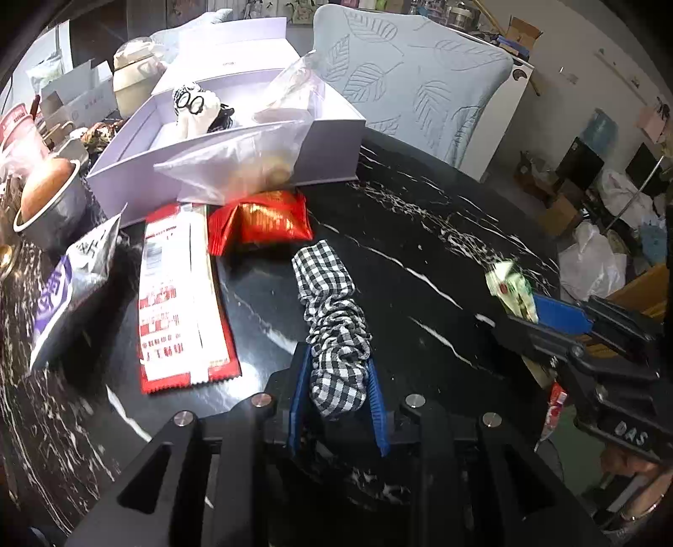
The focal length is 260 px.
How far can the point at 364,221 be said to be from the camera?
186 millimetres

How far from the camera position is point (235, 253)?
0.519 ft

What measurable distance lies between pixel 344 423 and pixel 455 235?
0.16m

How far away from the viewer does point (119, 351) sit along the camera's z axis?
0.11m

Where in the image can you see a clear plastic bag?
[236,158]

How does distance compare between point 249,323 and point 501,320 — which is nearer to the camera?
point 501,320

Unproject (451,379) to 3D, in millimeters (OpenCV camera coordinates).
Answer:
(66, 54, 130)

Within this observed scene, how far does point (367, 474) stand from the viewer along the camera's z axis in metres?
0.10

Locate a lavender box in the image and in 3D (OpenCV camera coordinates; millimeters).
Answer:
(332,152), at (-2, -103, 182)

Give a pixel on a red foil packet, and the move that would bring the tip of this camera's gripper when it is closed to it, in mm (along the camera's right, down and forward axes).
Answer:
(263, 221), offset (-40, -70, 8)

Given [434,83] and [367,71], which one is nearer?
[434,83]

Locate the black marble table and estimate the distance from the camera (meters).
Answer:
(421, 236), 0.185 meters

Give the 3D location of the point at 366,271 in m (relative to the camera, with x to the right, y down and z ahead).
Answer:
(0.020, -0.009, 0.162)

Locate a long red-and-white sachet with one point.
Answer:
(181, 295)

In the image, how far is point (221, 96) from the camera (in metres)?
0.26

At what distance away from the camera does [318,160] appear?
0.606 ft

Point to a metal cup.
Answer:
(53, 202)

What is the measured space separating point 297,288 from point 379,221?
82 millimetres

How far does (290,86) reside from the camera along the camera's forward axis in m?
0.22

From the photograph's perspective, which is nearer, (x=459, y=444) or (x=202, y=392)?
(x=459, y=444)

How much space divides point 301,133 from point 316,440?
0.560 ft

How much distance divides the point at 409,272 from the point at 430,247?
0.03 metres

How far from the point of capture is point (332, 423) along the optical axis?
11.3 cm
